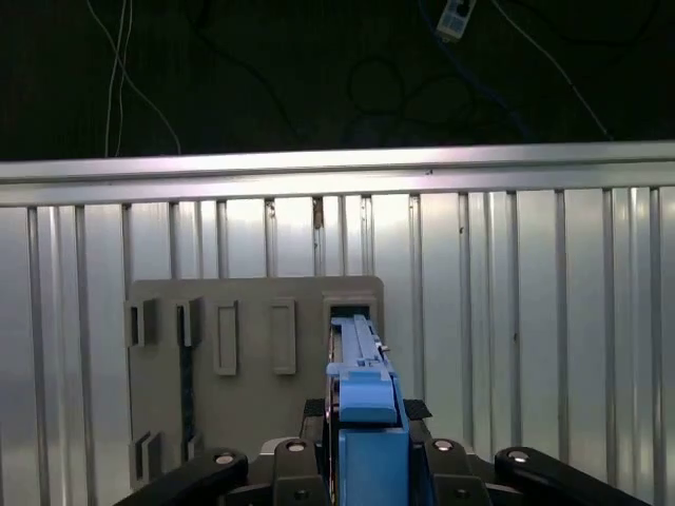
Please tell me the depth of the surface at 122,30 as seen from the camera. Close to 1.174 meters.
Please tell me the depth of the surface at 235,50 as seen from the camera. Close to 1.164 meters.
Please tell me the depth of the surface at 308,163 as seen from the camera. Close to 0.343 meters.
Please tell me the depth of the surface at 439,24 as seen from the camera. Close to 1.151 meters.
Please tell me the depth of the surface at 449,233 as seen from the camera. Close to 0.345 meters.
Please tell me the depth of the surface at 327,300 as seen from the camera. Close to 0.313 meters.
